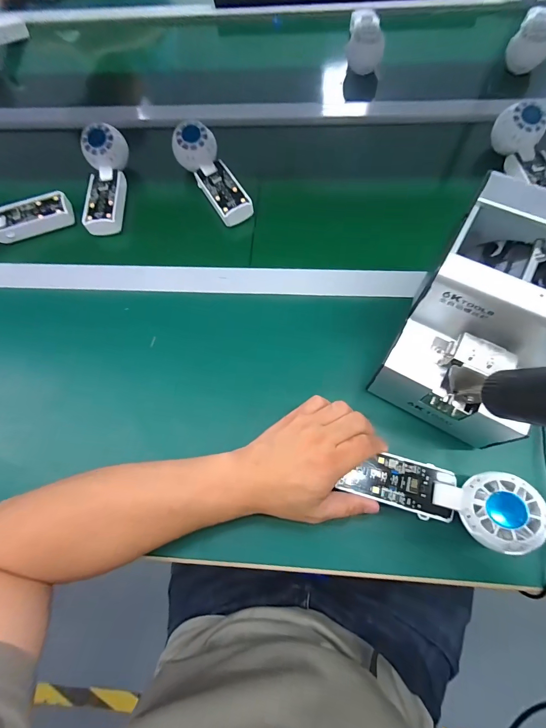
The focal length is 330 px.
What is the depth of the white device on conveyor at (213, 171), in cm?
47.4
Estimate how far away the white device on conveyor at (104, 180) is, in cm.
48.0
